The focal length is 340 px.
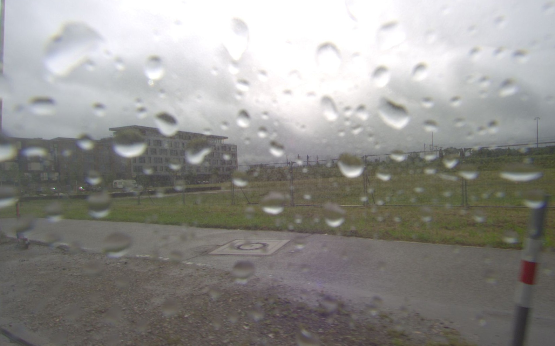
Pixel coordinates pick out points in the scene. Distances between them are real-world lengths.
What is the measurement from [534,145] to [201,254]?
9.71m

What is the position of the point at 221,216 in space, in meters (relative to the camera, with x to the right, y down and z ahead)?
(-1.91, 1.45, 11.96)

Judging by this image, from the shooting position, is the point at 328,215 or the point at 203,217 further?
the point at 203,217

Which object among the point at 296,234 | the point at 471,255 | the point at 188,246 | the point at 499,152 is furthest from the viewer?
the point at 499,152

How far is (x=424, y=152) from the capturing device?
11506 millimetres

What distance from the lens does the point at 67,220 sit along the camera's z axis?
14056 millimetres

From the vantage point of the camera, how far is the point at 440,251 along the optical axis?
5695mm

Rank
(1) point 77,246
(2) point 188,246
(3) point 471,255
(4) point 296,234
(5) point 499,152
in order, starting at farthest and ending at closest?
(5) point 499,152 > (1) point 77,246 > (4) point 296,234 > (2) point 188,246 > (3) point 471,255

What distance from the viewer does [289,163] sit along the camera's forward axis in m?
15.2

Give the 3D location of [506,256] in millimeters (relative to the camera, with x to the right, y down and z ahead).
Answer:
(3655, 1278, 5200)

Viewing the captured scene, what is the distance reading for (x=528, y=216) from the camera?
27.5 ft

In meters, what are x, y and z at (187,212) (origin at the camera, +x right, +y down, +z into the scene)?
(-3.45, 1.46, 13.46)

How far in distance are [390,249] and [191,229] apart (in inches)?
231

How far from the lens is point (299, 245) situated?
6836mm

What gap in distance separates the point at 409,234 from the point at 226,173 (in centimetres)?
1184

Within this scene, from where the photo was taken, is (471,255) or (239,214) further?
(239,214)

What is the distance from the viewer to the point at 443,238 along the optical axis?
21.3ft

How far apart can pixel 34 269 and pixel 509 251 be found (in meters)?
8.49

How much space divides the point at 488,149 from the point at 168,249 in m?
9.61

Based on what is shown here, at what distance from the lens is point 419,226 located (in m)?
7.75

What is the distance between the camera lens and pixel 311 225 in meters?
8.84

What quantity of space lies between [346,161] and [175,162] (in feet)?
173

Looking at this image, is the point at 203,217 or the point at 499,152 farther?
the point at 203,217
